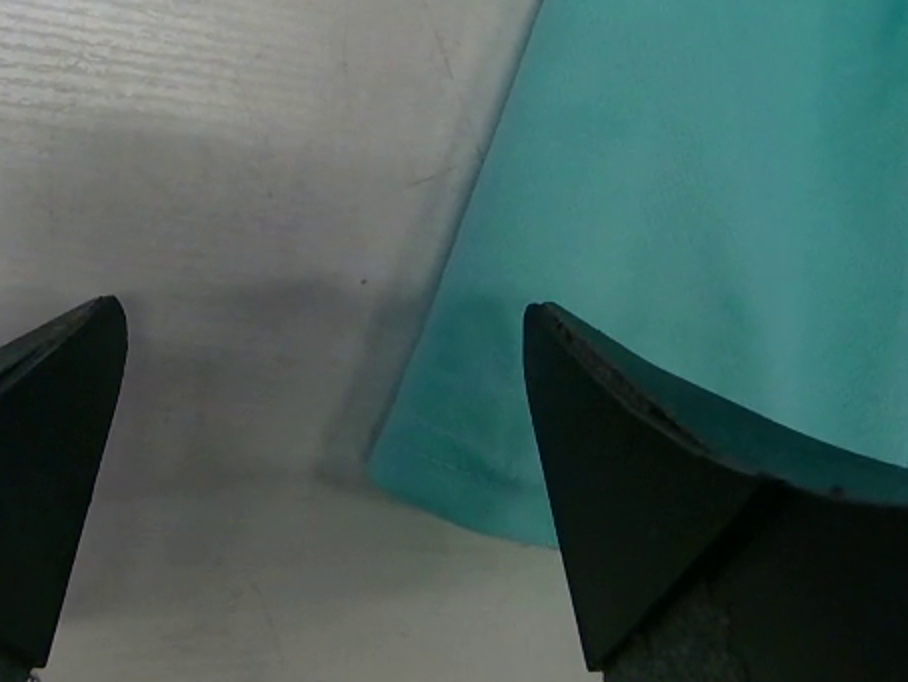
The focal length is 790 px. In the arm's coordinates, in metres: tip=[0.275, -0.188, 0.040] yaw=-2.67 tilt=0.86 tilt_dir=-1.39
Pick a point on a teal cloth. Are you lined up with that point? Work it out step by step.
Teal cloth: at (737, 167)
Where the gripper would land if it went straight down: (294, 295)
Offset right in the picture ≈ 0.109 m
Offset up in the picture ≈ 0.030 m
Picture right, in the arm's axes = (cos(yaw), sin(yaw)) = (cos(-2.67), sin(-2.67)) = (-0.891, -0.454)
Picture up, in the arm's axes = (-sin(yaw), cos(yaw)) = (0.454, -0.891)
Move = offset right × picture right + offset up × picture up = 0.109 × (-0.891, -0.454) + 0.030 × (0.454, -0.891) = (-0.083, -0.076) m
New position = tip + move = (0.275, -0.188) + (-0.083, -0.076) = (0.192, -0.264) m
Length of the move = √((-0.083)² + (-0.076)²) = 0.113 m
Lined up (within 0.02 m)? 0.113 ≥ 0.02, so no
